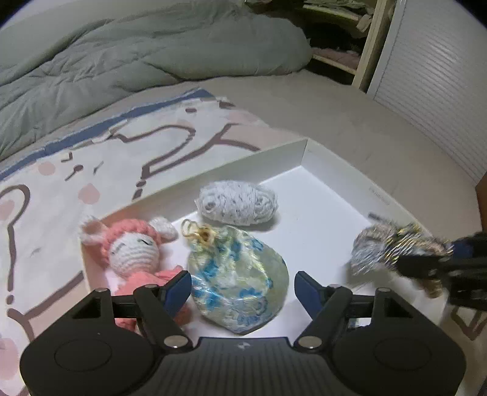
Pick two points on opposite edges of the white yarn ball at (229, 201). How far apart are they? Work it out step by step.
Actual size ≈ 8.2 cm
Edge pixels: (198, 196), (276, 210)
Size in pixels = √((276 − 198)² + (210 − 196)²) = 79 px
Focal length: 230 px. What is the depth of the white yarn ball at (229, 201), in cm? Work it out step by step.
Distance from the camera = focal length × actual size / size in pixels = 230 × 8.2 / 79 = 23.9 cm
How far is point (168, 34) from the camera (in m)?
0.602
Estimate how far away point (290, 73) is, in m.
0.792
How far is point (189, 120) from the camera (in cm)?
38.6
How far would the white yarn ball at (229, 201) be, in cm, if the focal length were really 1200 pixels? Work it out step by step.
Distance from the camera = focal length × actual size / size in pixels = 1200 × 8.2 / 79 = 124.6 cm
